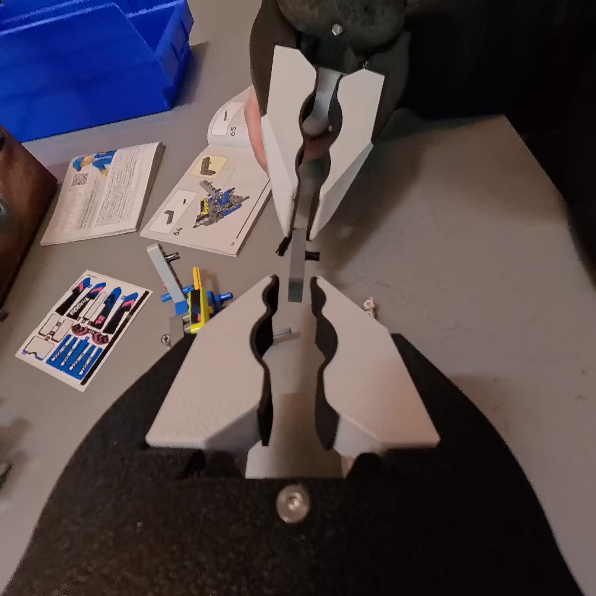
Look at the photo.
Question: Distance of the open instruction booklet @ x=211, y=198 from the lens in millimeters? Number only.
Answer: 273

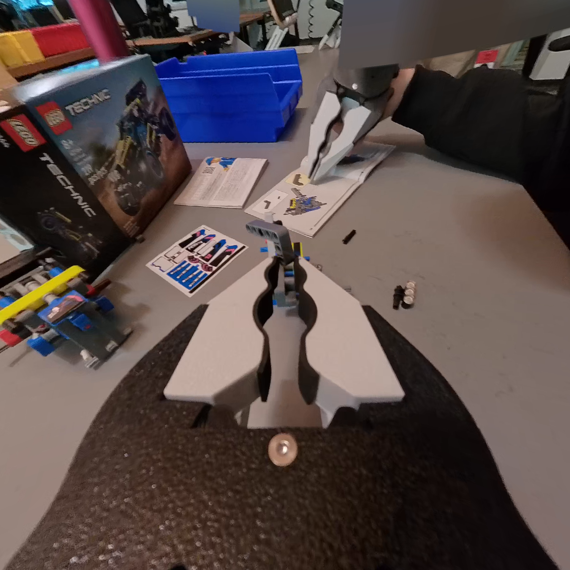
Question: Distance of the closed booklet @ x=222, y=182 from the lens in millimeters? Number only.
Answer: 360

